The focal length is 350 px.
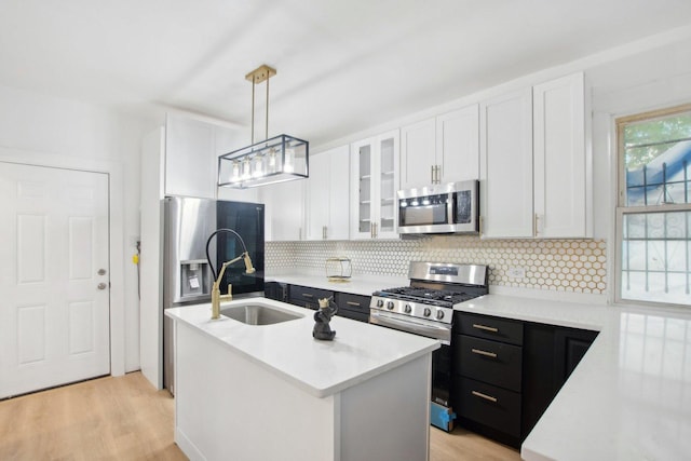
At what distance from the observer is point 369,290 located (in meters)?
3.17

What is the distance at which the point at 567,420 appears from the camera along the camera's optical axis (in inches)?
32.7

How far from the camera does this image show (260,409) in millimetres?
1521

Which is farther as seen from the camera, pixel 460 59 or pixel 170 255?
pixel 170 255

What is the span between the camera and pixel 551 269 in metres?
2.58

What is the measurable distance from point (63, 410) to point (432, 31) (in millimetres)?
3797

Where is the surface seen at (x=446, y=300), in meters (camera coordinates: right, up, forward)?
(0.75, -0.52, 2.61)

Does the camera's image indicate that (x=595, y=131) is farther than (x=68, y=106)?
No

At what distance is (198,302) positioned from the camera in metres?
3.19

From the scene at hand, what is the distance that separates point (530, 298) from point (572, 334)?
68 centimetres

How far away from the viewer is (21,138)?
9.75 feet

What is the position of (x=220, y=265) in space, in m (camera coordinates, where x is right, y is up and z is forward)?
(-1.16, -0.32, 3.28)

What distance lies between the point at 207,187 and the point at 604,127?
3.29 m

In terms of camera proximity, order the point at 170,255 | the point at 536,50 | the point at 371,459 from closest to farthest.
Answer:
the point at 371,459, the point at 536,50, the point at 170,255

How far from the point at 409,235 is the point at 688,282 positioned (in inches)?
73.0

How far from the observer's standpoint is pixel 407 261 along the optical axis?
3516 millimetres

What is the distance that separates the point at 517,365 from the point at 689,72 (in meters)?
2.01

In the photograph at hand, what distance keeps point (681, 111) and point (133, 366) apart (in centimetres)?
490

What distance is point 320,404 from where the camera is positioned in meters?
1.24

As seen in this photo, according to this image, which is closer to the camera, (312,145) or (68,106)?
(68,106)

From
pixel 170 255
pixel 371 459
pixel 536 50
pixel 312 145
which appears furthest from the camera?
pixel 312 145

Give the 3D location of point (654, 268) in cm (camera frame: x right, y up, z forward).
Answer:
(200, -24, 227)

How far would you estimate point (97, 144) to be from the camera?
337cm
